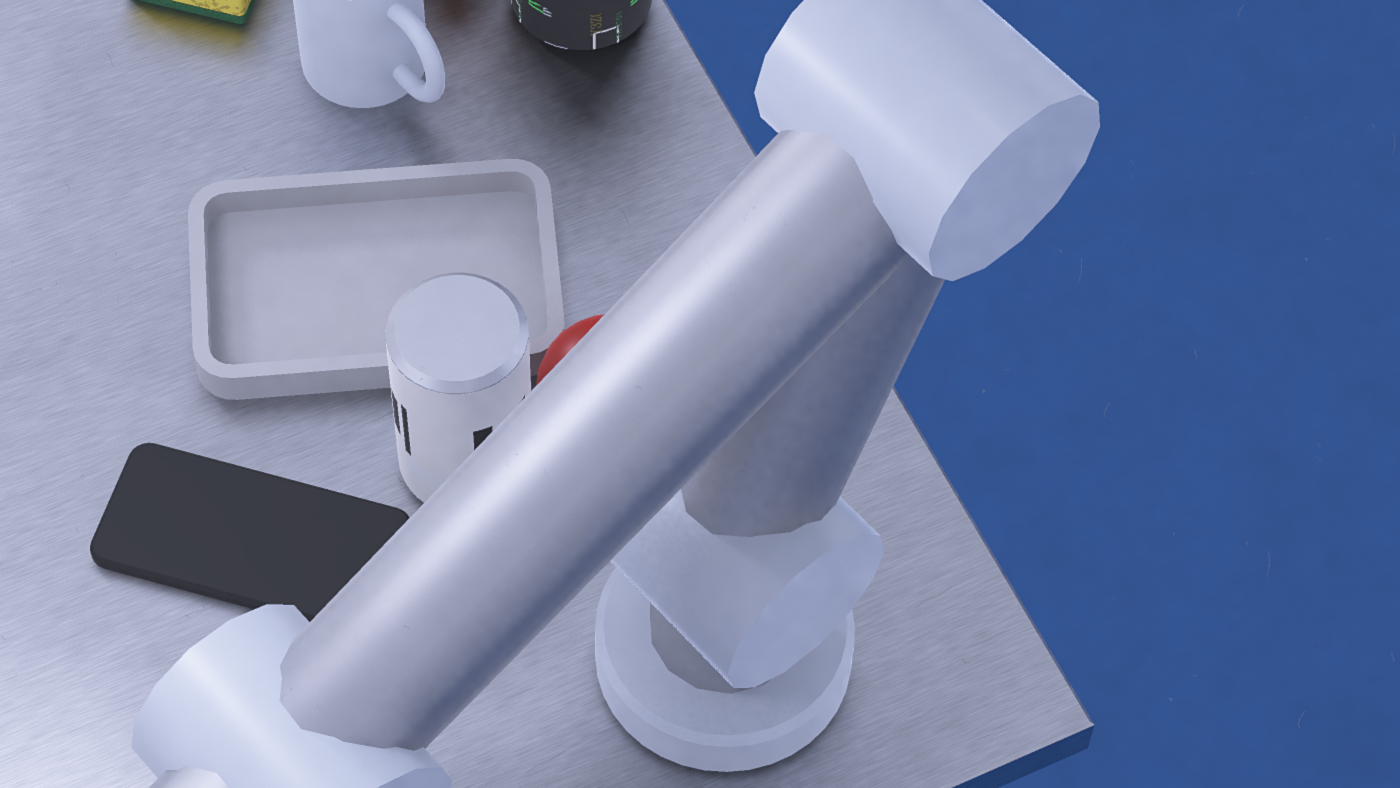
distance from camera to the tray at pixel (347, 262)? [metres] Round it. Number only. 1.7
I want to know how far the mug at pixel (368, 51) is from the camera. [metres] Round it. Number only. 1.7
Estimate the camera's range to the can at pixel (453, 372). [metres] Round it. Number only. 1.5
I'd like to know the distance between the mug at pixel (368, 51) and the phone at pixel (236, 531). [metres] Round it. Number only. 0.3
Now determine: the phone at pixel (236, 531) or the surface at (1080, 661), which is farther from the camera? surface at (1080, 661)
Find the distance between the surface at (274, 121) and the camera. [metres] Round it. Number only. 1.8
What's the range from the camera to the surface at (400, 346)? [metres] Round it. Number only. 1.5
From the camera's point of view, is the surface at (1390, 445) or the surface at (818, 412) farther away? surface at (1390, 445)
